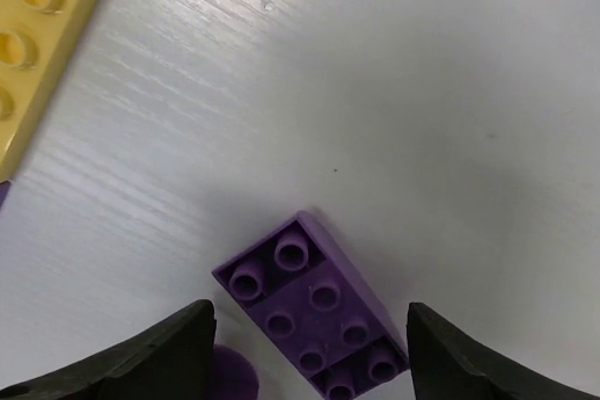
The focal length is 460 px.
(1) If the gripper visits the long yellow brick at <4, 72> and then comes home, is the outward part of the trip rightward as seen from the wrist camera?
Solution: no
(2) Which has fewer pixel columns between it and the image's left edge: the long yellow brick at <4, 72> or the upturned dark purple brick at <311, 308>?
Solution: the long yellow brick
